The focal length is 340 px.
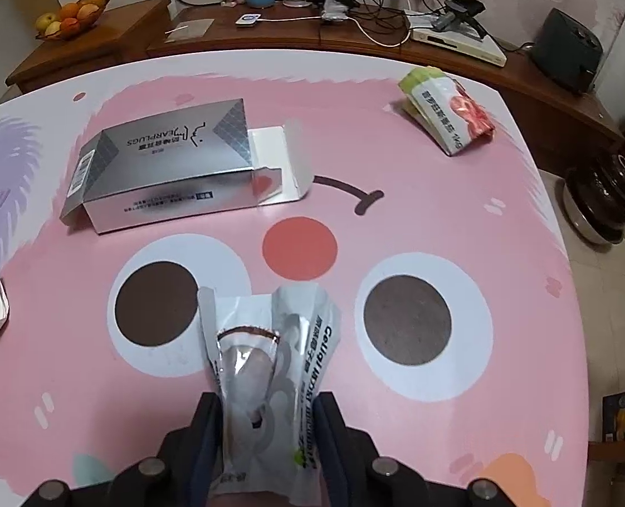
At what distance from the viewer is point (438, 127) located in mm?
194

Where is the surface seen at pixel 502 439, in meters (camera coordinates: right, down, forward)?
(0.087, 0.076, 0.117)

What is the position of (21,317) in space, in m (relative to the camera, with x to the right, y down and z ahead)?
(-0.152, 0.027, 0.129)

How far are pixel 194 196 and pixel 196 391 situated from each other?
3.51 inches

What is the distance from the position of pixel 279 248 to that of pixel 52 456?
5.72 inches

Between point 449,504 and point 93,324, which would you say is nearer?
point 449,504

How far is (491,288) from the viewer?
15.3 cm

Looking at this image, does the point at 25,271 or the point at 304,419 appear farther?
the point at 25,271

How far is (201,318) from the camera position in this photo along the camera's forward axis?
133mm

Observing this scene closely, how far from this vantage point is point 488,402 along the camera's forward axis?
4.93 inches

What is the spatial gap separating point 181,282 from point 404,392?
0.350 ft

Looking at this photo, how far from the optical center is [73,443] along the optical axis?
0.337 ft

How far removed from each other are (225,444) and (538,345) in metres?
0.15

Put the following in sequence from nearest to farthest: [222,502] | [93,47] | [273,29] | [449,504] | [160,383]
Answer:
[449,504] → [222,502] → [160,383] → [93,47] → [273,29]

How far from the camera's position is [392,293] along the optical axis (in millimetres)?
147

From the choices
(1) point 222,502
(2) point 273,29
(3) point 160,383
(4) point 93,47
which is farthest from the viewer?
(2) point 273,29

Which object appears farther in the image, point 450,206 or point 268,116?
point 268,116

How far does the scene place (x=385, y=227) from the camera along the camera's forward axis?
165 mm

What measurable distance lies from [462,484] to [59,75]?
1241 mm

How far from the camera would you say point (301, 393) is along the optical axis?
0.11m

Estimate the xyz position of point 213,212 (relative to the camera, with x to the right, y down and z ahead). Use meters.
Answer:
(-0.048, -0.021, 0.163)

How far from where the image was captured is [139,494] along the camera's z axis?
52 millimetres

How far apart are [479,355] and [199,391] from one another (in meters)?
0.12
